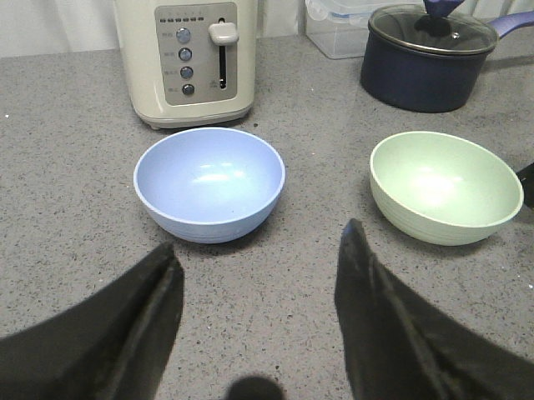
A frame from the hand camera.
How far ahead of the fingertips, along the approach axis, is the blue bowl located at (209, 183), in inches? The blue bowl located at (209, 183): 11.6 in.
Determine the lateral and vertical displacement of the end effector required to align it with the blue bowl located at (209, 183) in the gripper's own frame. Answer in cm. The gripper should go 5.5 cm left and 7.5 cm down.
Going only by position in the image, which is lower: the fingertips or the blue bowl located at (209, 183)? The fingertips are lower in the image.
